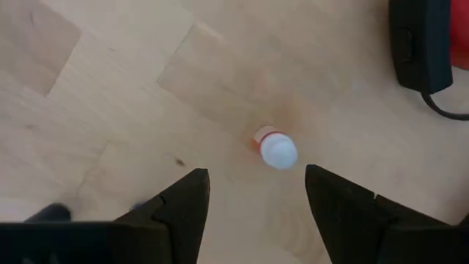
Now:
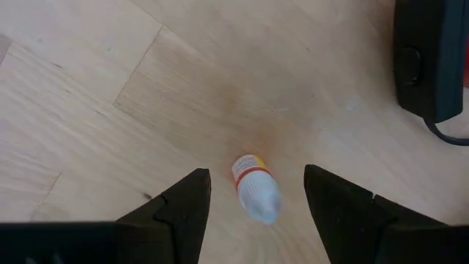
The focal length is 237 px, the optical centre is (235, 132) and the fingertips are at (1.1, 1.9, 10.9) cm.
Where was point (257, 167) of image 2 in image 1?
[275, 131]
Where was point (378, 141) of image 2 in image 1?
[381, 116]
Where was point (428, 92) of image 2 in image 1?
[420, 65]
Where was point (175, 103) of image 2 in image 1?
[206, 81]
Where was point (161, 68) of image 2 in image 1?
[195, 54]
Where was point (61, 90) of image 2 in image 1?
[115, 70]
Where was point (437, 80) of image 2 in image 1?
[427, 53]
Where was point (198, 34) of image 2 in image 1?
[226, 27]
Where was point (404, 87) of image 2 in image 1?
[400, 65]
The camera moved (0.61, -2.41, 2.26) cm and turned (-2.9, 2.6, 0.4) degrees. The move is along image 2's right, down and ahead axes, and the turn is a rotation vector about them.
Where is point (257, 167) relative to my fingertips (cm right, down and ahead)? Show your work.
In image 1: (275, 131)
Lens distortion: small
With the camera's turn undone = (275, 131) rotated by (2.9, -2.6, -0.4) degrees = (264, 119)
Disparity in y = 119 - 167 = -48 px
Pixels from centre = 119 - 132 = -13 px
Depth = (focal length * move down - pixels from centre * move ahead) / disparity = (237 * (-2.41) - (-13) * 2.26) / (-48) = (-571.17 - (-29.38)) / (-48) = -541.79 / (-48) = 11.3 cm
Right of the camera = (x - centre x) * depth / focal length = (257 - 235) * 11.3 / 237 = 1.0 cm
Down from the camera = (y - centre y) * depth / focal length = (167 - 132) * 11.3 / 237 = 1.7 cm
Offset = (right, down, depth) - fingertips = (1.0, 1.7, 11.3) - (1.1, 1.9, 10.9) = (-0.1, -0.2, 0.4) cm
Between the fingers? yes
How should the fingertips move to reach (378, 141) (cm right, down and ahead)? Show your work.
In image 1: (381, 116)
Lens distortion: small
With the camera's turn undone = (381, 116) rotated by (2.9, -2.6, -0.4) degrees = (367, 104)
Disparity in y = 104 - 141 = -37 px
Pixels from centre = 104 - 132 = -28 px
Depth = (focal length * move down - pixels from centre * move ahead) / disparity = (237 * (-2.41) - (-28) * 2.26) / (-37) = (-571.17 - (-63.28)) / (-37) = -507.89 / (-37) = 13.7 cm
Right of the camera = (x - centre x) * depth / focal length = (378 - 235) * 13.7 / 237 = 8.3 cm
Down from the camera = (y - centre y) * depth / focal length = (141 - 132) * 13.7 / 237 = 0.5 cm
Offset = (right, down, depth) - fingertips = (8.3, 0.5, 13.7) - (1.1, 1.9, 10.9) = (7.2, -1.4, 2.8) cm
Between the fingers? no
